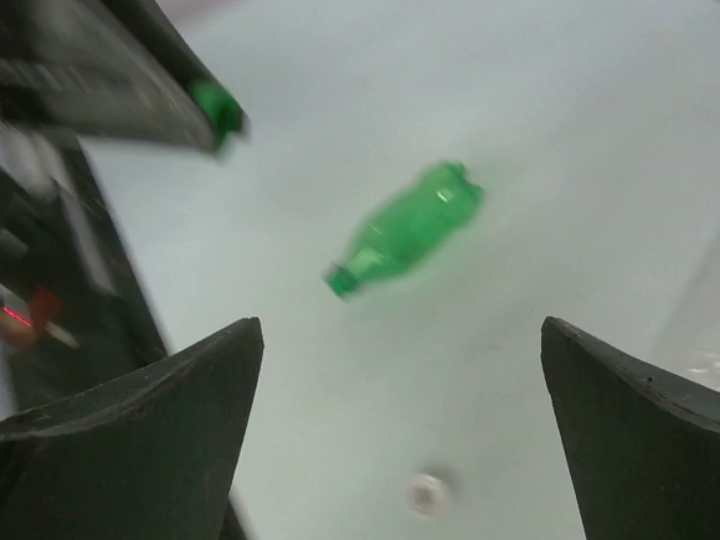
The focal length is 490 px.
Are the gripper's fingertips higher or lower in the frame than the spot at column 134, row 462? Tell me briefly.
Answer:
The gripper's fingertips are higher in the frame.
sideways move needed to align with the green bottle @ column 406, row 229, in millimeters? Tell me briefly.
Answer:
Just about 4 mm right.
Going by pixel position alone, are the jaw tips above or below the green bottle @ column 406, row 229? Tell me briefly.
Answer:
In the photo, the jaw tips are below the green bottle @ column 406, row 229.
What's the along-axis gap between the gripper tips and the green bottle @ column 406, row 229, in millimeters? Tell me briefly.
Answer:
214 mm forward.
